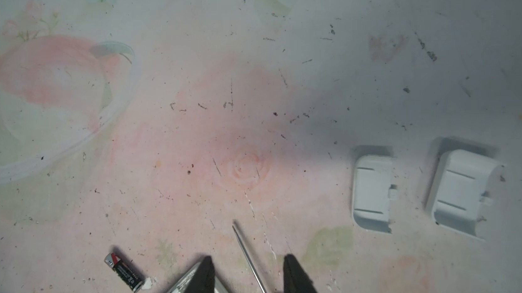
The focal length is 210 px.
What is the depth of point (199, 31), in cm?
20.9
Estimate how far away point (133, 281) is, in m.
0.194
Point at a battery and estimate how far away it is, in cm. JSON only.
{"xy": [112, 260], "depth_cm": 19.9}
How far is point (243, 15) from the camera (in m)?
0.203
